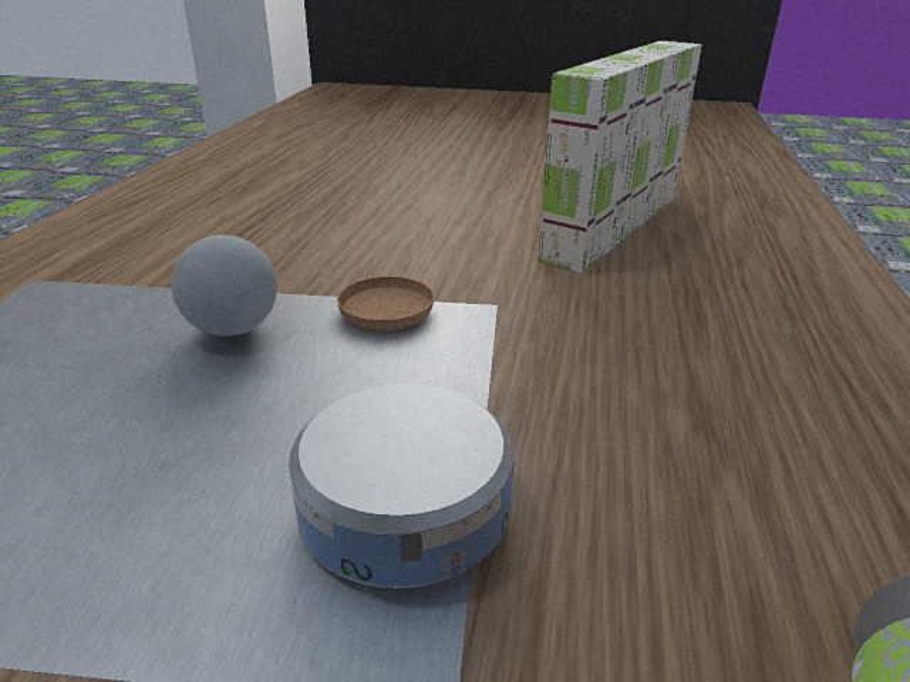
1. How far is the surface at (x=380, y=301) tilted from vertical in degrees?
90
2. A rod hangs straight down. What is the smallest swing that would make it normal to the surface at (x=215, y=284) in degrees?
63
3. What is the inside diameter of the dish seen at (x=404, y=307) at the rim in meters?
0.057
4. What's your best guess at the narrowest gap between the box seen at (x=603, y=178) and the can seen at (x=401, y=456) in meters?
0.207
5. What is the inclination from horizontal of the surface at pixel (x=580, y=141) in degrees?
90
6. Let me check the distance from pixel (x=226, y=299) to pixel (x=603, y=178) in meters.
0.252
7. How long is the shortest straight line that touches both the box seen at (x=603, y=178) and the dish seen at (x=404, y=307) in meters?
0.096
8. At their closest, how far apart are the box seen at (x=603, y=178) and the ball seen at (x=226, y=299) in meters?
0.185
